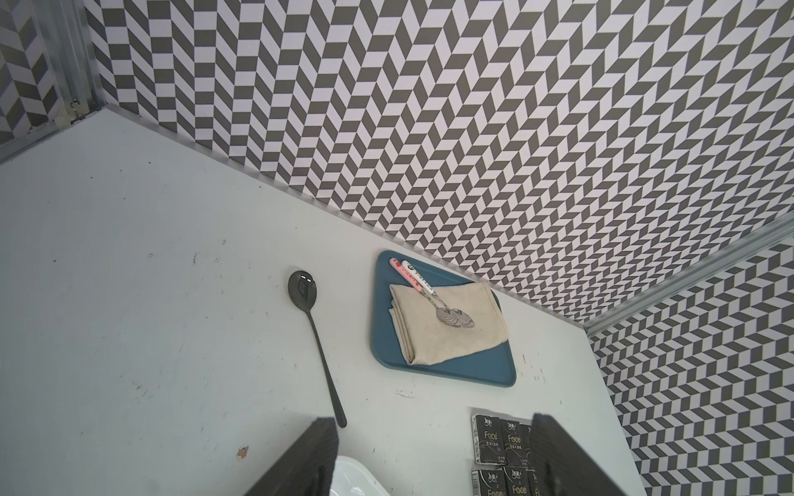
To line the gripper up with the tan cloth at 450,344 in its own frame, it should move 6.4cm to the right and 26.0cm down.
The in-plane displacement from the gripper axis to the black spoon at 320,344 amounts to 13.4cm to the left and 19.1cm down.
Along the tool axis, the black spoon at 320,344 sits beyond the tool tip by 24.0cm.
